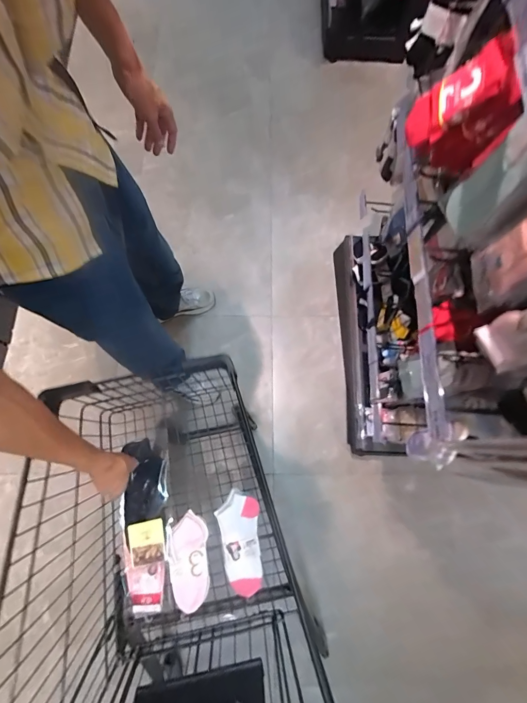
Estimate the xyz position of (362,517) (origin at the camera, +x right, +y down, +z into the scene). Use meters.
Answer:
(0.346, 0.578, 1.112)

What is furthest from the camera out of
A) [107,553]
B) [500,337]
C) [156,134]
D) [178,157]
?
[178,157]

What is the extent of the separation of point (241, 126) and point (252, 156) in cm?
18.6

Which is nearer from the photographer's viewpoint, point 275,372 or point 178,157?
point 275,372

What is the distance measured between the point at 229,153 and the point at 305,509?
5.383ft

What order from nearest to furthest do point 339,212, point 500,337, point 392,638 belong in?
point 500,337 → point 392,638 → point 339,212

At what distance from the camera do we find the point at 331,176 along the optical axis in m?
1.481

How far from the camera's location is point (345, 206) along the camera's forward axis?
4.597ft

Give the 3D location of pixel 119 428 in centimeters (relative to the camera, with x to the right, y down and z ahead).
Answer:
(-33.6, 18.1, 74.4)

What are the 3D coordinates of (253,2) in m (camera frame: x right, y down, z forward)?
(-0.055, -1.842, 1.684)

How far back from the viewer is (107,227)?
20.96 inches

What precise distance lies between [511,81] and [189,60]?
6.288 ft

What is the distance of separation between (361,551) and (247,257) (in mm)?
1211

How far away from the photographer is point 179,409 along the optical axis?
0.772 metres

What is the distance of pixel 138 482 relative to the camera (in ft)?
2.375

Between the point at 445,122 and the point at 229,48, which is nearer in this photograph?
the point at 445,122

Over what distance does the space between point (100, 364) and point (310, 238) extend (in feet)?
3.308

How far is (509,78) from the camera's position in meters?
0.433

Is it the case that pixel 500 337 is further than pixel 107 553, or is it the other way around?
pixel 107 553

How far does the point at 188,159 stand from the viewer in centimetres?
158.1

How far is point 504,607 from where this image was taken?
100.3 centimetres

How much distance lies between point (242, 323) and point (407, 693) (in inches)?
53.61

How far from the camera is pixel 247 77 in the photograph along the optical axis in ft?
5.342
